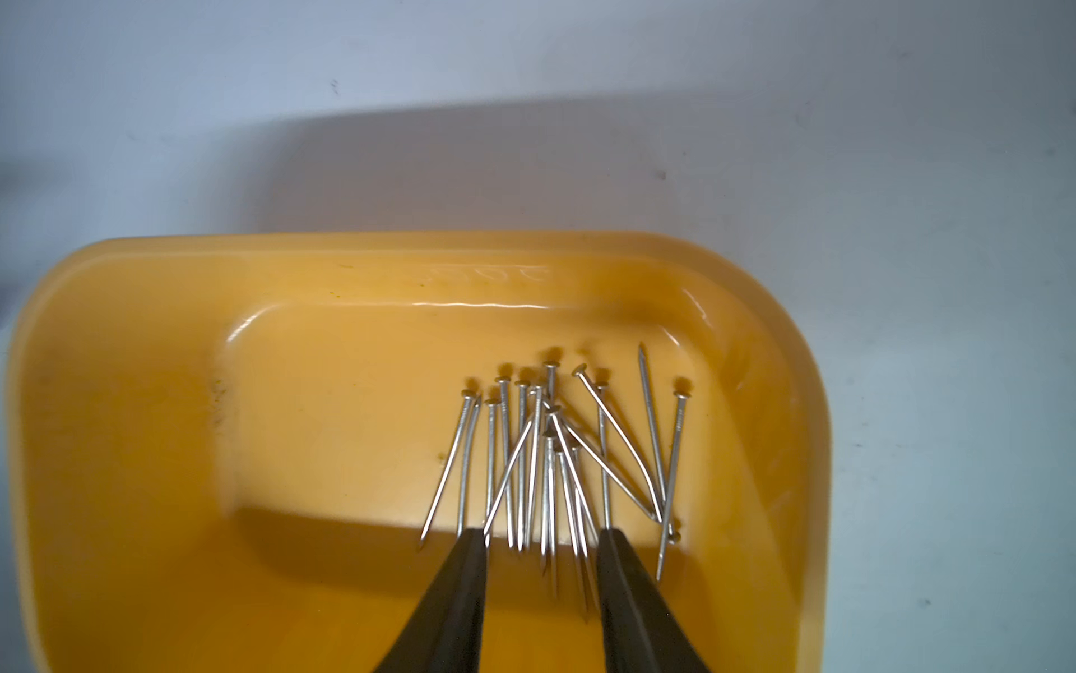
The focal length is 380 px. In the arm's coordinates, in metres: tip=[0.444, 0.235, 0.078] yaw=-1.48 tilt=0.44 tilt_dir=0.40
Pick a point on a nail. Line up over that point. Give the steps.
Nail: pixel (468, 396)
Going straight down, the gripper lands at: (562, 455)
Error right in the image ≈ -0.040 m
Error up in the image ≈ 0.022 m
Image right, in the arm's axes = (cos(yaw), sin(yaw)) = (cos(-1.48), sin(-1.48)) = (0.091, -0.996)
Image up, in the arm's axes = (-sin(yaw), cos(yaw)) = (0.996, 0.091)
Move = error right × image right + error up × image up = -0.040 × (0.091, -0.996) + 0.022 × (0.996, 0.091) = (0.018, 0.042) m
Target = tip + move = (0.444, 0.235) + (0.018, 0.042) = (0.462, 0.277) m
Length of the move = √(0.018² + 0.042²) = 0.046 m
Lined up before the move (within 0.02 m)? 0.046 ≥ 0.02, so no
